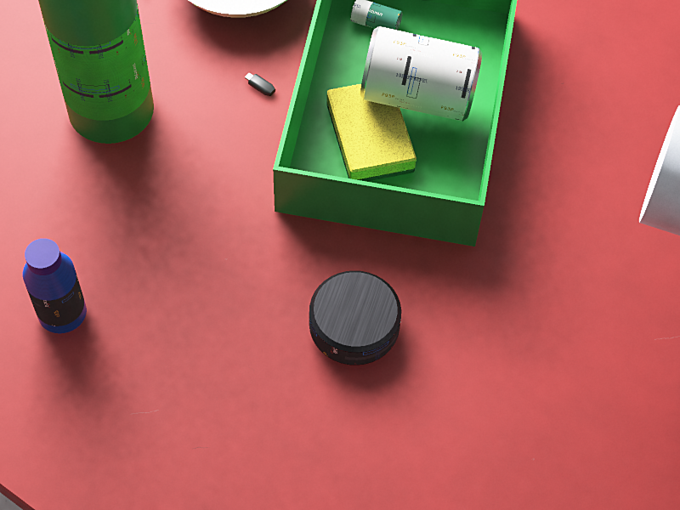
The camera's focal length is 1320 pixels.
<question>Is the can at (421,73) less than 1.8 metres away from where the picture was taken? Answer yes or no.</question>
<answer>yes</answer>
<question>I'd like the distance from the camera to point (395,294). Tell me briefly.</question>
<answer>Looks like 1.23 metres.</answer>
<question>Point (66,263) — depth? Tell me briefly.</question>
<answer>About 1.17 metres from the camera.</answer>
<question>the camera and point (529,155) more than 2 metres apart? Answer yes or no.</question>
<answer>no</answer>
